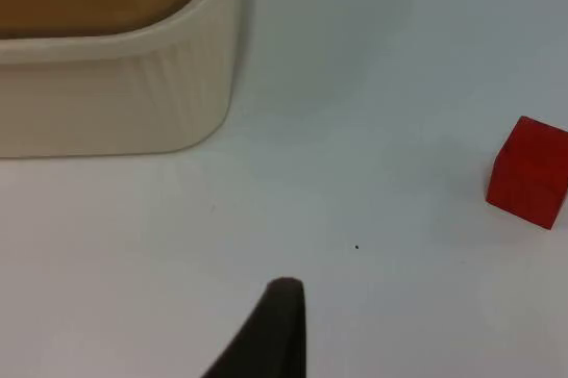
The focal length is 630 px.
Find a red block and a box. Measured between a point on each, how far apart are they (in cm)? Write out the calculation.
Red block: at (537, 171), depth ≈ 41.9 cm
Box: at (116, 91), depth ≈ 43.9 cm
Offset across the image ≈ 28.9 cm
Depth offset = 43.9 - 41.9 = 2.0 cm
Total distance = √(offset across the image² + depth offset²) = √(28.9² + 2.0²) = 29.0 cm
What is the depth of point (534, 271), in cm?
42.4
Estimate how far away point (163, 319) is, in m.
0.41
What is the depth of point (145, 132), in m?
0.48
